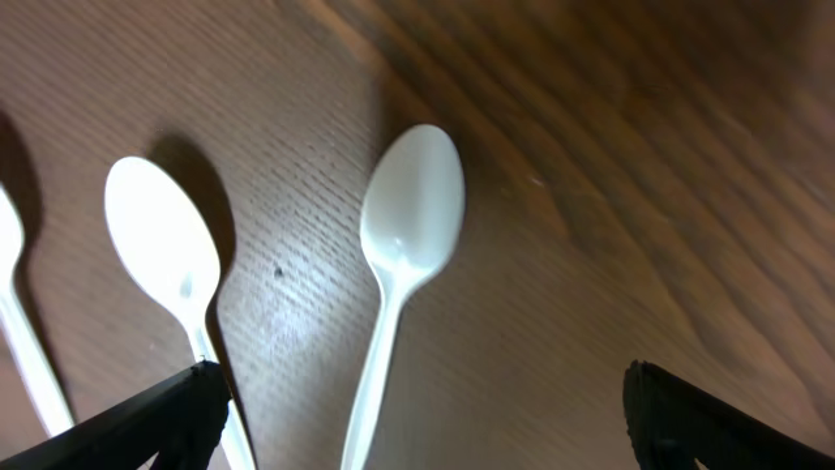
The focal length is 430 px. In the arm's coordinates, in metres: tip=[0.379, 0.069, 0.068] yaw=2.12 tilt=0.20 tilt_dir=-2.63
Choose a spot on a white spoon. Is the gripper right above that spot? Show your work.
White spoon: at (47, 398)
Spot straight below the gripper: (417, 272)
Error right in the image ≈ -0.167 m
Error up in the image ≈ -0.064 m
Image right, in the arm's axes = (cos(yaw), sin(yaw)) = (cos(2.12), sin(2.12)) = (-0.522, 0.853)
Image up, in the arm's axes = (-sin(yaw), cos(yaw)) = (-0.853, -0.522)
Move = error right × image right + error up × image up = -0.167 × (-0.522, 0.853) + (-0.064) × (-0.853, -0.522) = (0.142, -0.109) m
Goal = tip + move = (0.379, 0.069) + (0.142, -0.109) = (0.521, -0.040) m
Distance to move = √(0.142² + (-0.109)²) = 0.179 m
Lined up (within 0.02 m)? 0.179 ≥ 0.02, so no
